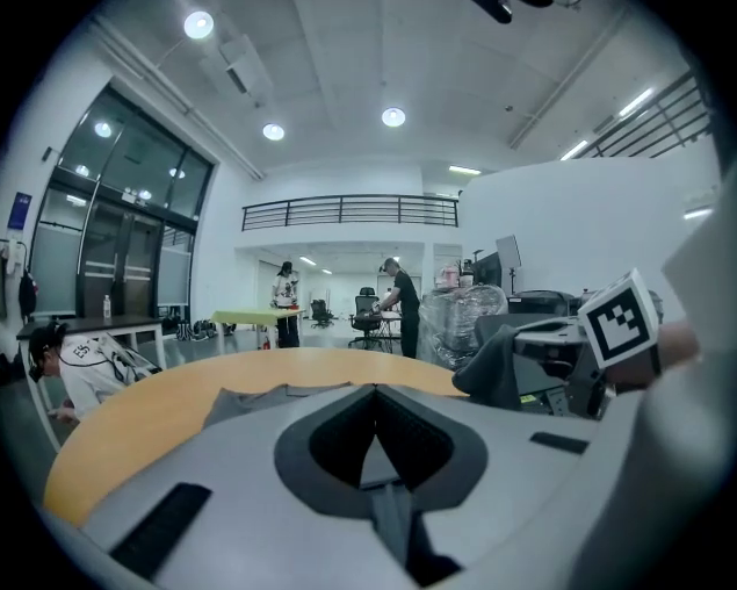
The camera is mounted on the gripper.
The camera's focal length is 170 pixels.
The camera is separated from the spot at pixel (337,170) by 4.41 meters.
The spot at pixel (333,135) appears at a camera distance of 3.77 meters.
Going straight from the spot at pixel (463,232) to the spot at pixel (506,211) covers 1.52 meters.
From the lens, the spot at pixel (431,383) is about 0.48 meters away.
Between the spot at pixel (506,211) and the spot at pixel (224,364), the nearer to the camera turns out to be the spot at pixel (224,364).
